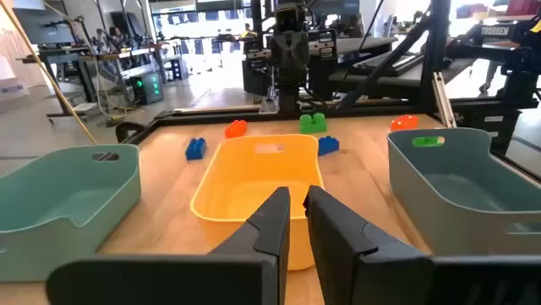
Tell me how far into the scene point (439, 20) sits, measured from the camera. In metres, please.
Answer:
0.629 metres
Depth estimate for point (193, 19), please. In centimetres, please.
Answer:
498.0 centimetres
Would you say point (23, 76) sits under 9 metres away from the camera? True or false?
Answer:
true
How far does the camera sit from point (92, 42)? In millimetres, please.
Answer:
4125 millimetres
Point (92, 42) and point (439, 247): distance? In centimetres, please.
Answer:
515.3 centimetres
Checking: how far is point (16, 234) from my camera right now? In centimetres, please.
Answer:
24.4 centimetres
